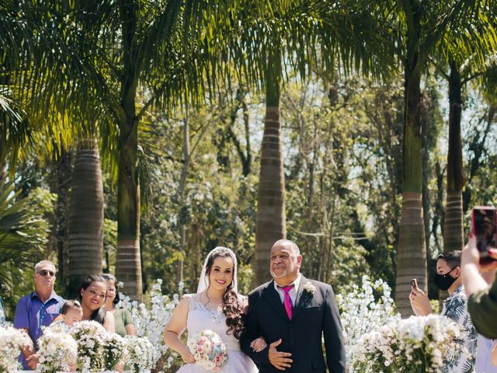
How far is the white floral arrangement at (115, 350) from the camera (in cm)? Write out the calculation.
Opposite edges: (116, 333), (114, 370)
Real size ≈ 31.4 cm
Size in pixels = √((116 − 114)² + (370 − 333)²) = 37 px
Focal length ≈ 890 px
Distance = focal length × real size ÷ size in pixels = 890 × 31.4 ÷ 37 = 755.3 cm
